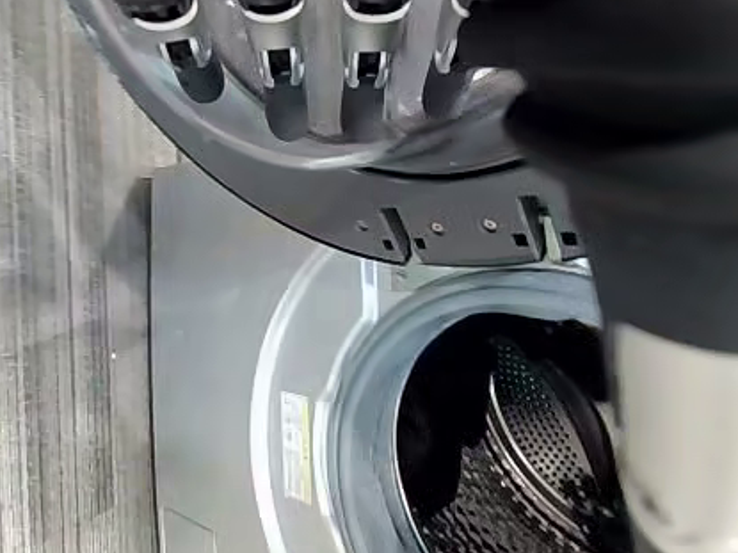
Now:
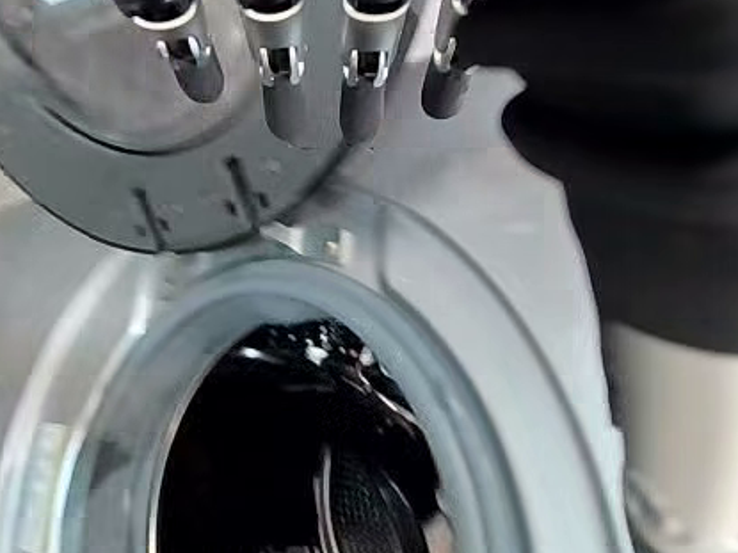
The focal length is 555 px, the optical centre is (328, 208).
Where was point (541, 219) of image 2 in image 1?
out of view
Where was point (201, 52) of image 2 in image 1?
on the gripper
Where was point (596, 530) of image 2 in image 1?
out of view
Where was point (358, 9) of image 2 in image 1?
on the gripper
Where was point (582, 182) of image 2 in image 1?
on the gripper
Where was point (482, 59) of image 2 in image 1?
on the gripper
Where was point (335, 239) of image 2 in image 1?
hidden
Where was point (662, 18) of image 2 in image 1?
on the gripper
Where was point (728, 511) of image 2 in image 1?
on the gripper
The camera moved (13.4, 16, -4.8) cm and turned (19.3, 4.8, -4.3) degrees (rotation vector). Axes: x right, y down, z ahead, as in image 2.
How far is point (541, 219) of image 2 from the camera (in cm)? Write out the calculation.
In image 1: out of view, so can't triangulate
Estimated depth: about 27.4 cm
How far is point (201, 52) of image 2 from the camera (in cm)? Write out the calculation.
In image 1: it moves with the camera, so can't triangulate
Estimated depth: about 14.8 cm
